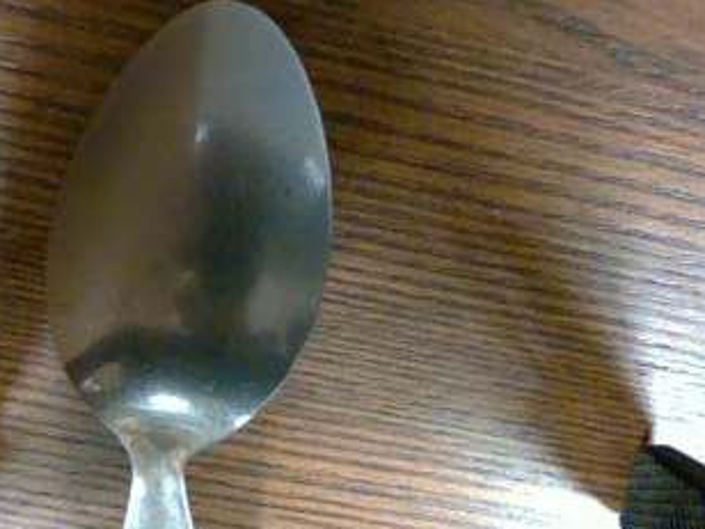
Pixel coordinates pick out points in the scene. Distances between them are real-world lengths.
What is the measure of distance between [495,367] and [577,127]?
1.20 inches

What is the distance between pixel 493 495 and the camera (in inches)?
4.00

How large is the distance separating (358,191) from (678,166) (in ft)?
0.12

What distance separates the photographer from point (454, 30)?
76 mm

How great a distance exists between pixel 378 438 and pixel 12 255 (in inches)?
1.97

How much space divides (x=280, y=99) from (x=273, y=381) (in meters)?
0.03

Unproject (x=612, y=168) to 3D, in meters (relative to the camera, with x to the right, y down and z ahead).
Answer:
(0.028, -0.011, 0.084)

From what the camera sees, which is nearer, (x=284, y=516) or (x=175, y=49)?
(x=175, y=49)

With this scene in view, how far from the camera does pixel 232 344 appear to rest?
2.80 inches

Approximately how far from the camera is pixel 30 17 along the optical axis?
0.236 ft

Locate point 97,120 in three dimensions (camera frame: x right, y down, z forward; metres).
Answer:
(-0.026, -0.015, 0.073)

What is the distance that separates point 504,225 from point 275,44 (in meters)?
0.03

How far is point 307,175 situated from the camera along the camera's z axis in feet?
0.24

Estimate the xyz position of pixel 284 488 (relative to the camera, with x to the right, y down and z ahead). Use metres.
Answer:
(-0.009, 0.029, 0.098)

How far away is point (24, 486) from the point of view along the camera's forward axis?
95 millimetres

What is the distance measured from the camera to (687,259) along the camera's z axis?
8.9cm

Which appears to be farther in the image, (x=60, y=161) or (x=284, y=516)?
(x=284, y=516)

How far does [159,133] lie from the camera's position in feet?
0.22

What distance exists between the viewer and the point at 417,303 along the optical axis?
0.292 feet
